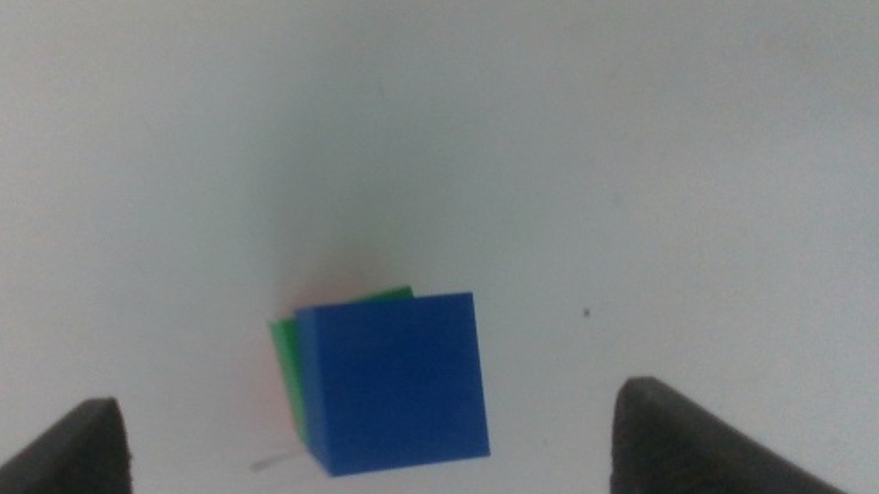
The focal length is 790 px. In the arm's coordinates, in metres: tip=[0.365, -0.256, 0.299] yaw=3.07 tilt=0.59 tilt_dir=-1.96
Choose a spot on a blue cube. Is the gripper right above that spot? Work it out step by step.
Blue cube: at (392, 380)
Going straight down, the gripper lands at: (261, 407)
Error right in the picture ≈ 0.032 m
Error up in the picture ≈ 0.009 m
Picture right, in the arm's axes = (cos(yaw), sin(yaw)) = (cos(3.07), sin(3.07)) = (-0.997, 0.072)
Picture up, in the arm's axes = (-sin(yaw), cos(yaw)) = (-0.072, -0.997)
Move = error right × picture right + error up × picture up = 0.032 × (-0.997, 0.072) + 0.009 × (-0.072, -0.997) = (-0.033, -0.007) m
New position = tip + move = (0.365, -0.256) + (-0.033, -0.007) = (0.332, -0.263) m
Distance to move = √((-0.033)² + (-0.007)²) = 0.034 m
Lined up (within 0.02 m)? 0.034 ≥ 0.02, so no
